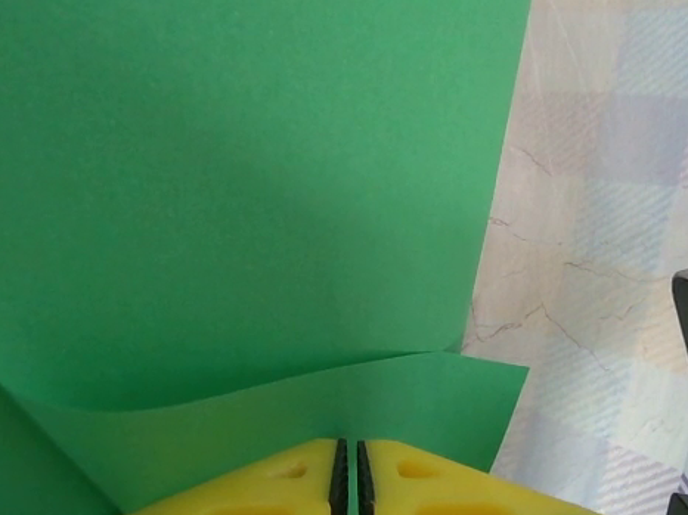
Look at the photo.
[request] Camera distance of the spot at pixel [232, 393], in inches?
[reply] 3.1 inches
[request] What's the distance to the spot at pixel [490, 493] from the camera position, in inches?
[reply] 2.7 inches
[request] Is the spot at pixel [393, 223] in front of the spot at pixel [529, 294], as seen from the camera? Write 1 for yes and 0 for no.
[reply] 1
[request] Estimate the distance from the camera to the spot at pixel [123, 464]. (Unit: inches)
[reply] 2.7 inches
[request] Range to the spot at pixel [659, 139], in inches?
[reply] 8.4 inches
